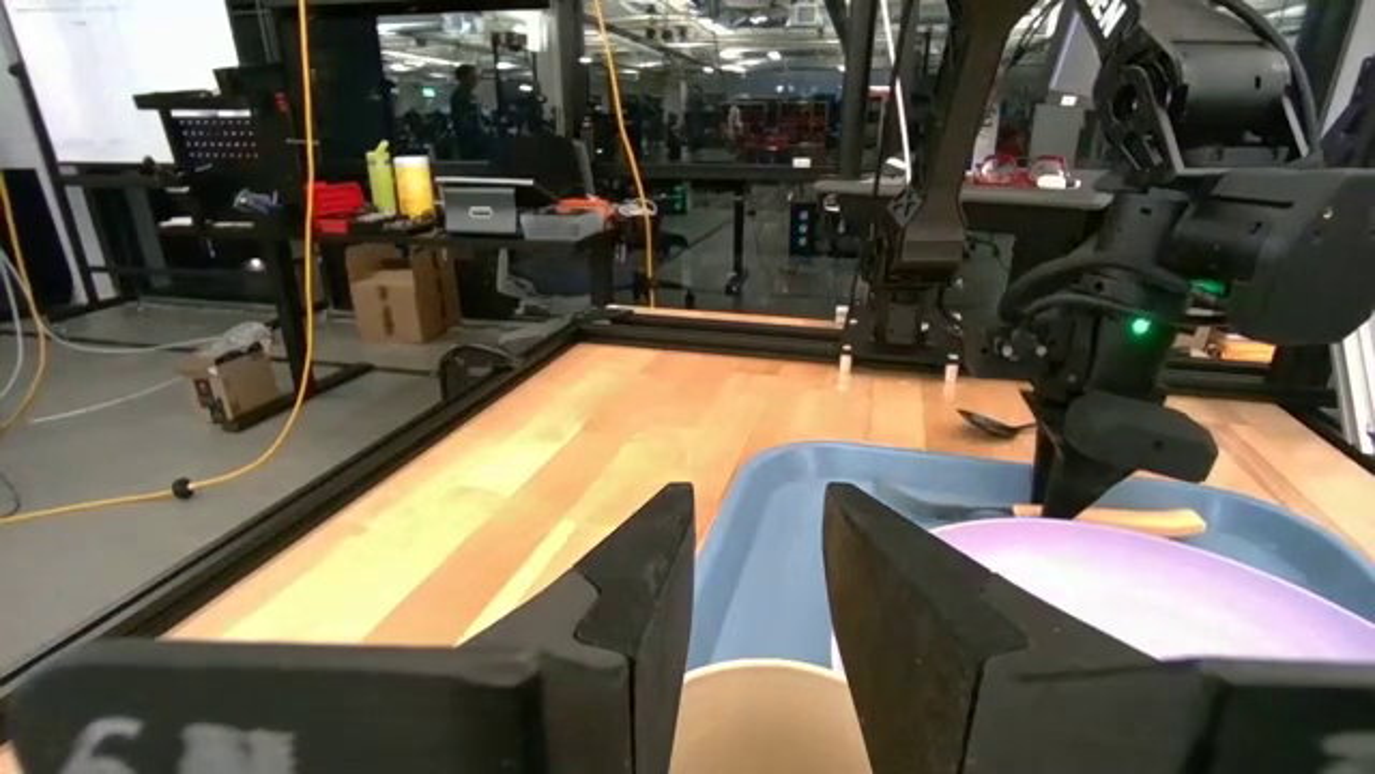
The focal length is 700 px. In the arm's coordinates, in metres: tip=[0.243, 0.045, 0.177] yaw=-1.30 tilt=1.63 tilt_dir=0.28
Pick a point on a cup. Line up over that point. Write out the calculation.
Cup: pixel (753, 721)
Spot straight below the gripper: below the picture
Gap right in the picture ≈ 0.009 m
Gap up in the picture ≈ 0.060 m
Picture right, in the arm's axes = (cos(yaw), sin(yaw)) = (cos(-1.30), sin(-1.30)) = (0.267, -0.964)
Picture up, in the arm's axes = (-sin(yaw), cos(yaw)) = (0.964, 0.267)
Move = gap right · picture right + gap up · picture up = 0.009 · (0.267, -0.964) + 0.060 · (0.964, 0.267) = (0.060, 0.007) m
Goal = tip + move = (0.243, 0.045) + (0.060, 0.007) = (0.303, 0.052) m
Length of the move = √(0.060² + 0.007²) = 0.060 m
Already lined up (within 0.02 m)? 0.060 ≥ 0.02, so no
